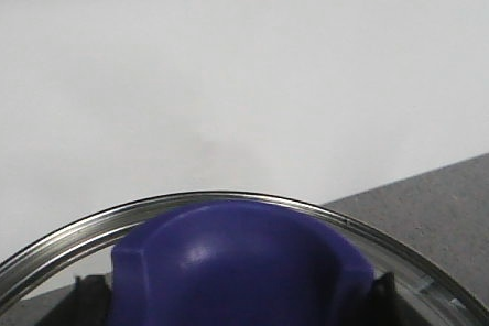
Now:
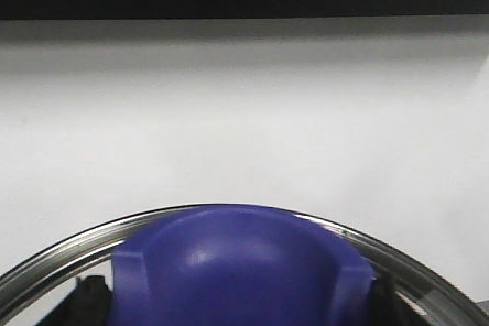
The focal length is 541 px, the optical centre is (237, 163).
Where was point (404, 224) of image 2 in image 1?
[253, 124]
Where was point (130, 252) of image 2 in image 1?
moved
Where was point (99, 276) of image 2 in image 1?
on the gripper
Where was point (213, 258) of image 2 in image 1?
moved
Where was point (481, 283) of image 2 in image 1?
[339, 179]
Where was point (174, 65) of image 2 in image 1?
out of view
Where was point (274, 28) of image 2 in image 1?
out of view
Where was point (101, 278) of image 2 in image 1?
on the gripper
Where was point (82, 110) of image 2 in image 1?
out of view
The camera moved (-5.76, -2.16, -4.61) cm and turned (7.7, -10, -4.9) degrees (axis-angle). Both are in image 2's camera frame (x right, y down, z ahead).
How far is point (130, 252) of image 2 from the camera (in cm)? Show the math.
In image 1: it moved, so can't triangulate
Depth by eye ≈ 11.6 cm
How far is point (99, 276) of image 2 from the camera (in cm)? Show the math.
In image 1: it moves with the camera, so can't triangulate
Depth by eye ≈ 10.9 cm
